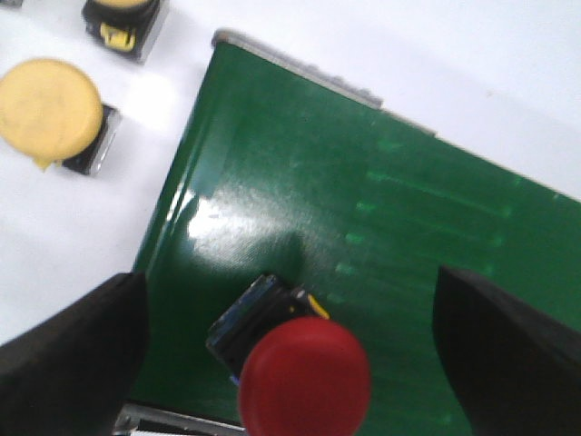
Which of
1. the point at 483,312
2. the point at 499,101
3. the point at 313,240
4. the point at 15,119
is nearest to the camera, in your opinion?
the point at 483,312

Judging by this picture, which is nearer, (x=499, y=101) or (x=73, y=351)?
(x=73, y=351)

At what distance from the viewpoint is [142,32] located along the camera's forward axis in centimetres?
21.6

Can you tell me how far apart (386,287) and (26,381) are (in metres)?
0.171

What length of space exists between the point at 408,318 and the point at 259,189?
0.311 feet

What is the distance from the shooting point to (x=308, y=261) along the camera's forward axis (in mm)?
201

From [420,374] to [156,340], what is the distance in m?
0.124

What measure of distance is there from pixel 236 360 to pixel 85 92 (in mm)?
116

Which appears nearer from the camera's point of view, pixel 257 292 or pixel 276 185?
pixel 257 292

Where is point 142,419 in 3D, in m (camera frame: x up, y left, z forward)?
(-0.089, 0.060, 0.180)

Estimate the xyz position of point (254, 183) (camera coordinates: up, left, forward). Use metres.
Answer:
(0.007, 0.016, 0.195)

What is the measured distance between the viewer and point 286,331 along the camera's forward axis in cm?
11.8

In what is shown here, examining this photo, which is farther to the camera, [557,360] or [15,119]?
[15,119]

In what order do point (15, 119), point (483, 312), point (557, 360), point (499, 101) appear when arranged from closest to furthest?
point (557, 360) → point (483, 312) → point (15, 119) → point (499, 101)

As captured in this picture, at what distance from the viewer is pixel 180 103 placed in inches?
9.88

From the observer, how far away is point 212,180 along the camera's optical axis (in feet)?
0.622

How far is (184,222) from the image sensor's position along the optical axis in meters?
0.187

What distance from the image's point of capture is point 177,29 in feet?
0.824

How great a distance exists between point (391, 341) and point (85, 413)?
0.160m

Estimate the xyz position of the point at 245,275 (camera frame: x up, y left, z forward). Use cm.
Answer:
(-3.4, 2.0, 19.3)

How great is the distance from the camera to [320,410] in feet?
0.375

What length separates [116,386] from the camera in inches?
3.57
